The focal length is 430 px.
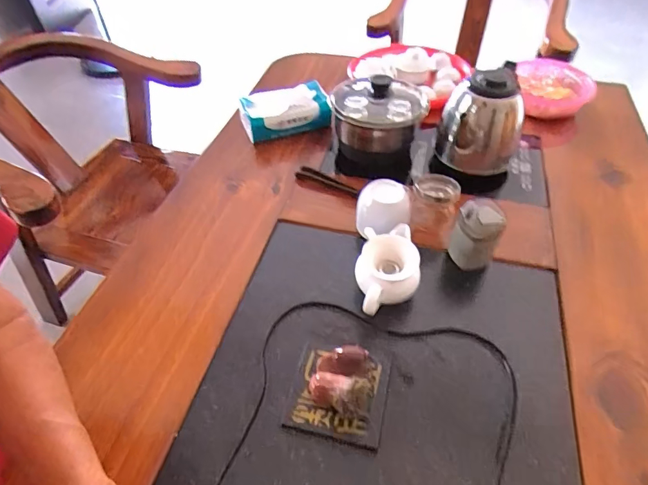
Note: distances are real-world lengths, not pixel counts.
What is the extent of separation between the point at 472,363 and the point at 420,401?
78 mm

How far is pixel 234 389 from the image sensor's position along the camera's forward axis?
0.47 meters

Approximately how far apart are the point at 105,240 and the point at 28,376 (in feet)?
2.71

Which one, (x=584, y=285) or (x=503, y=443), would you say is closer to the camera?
(x=503, y=443)

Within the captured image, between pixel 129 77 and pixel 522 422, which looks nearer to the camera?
pixel 522 422

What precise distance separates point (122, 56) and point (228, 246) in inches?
32.93

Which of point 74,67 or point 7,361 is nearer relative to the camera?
point 7,361

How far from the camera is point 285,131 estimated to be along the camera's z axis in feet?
2.60

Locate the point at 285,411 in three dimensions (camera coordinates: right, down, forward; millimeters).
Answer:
(-41, 181, 458)

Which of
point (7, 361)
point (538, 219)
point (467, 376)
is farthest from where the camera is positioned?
point (538, 219)

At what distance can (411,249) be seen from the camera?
1.724 feet

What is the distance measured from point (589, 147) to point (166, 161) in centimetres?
111.1

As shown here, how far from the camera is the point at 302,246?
62.5 centimetres

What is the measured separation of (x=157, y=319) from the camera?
53.3cm

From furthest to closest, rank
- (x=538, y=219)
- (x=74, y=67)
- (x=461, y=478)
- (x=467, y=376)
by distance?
(x=74, y=67) > (x=538, y=219) > (x=467, y=376) > (x=461, y=478)

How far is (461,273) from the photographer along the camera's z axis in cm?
58.6

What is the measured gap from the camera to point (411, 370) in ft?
1.61

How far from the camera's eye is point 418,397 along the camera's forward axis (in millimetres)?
470

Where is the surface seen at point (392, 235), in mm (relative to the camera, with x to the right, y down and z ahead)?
(87, -9, 544)

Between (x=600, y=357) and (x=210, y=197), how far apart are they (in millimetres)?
588

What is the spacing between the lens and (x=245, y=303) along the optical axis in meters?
0.56

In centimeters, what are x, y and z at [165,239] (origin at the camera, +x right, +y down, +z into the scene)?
(-23.7, -0.4, 64.2)

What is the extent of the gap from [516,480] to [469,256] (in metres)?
0.26
